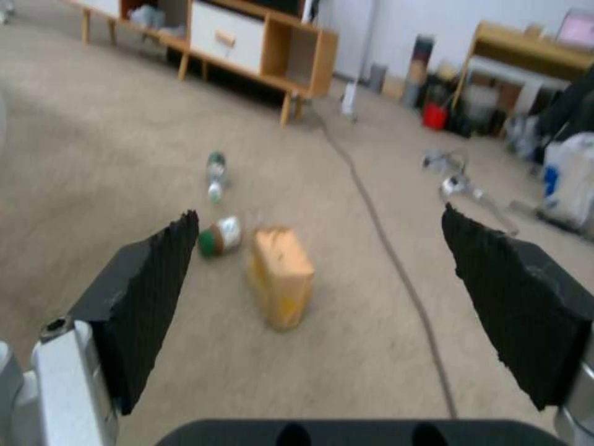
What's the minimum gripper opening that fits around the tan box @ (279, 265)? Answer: Around 4.6 inches.
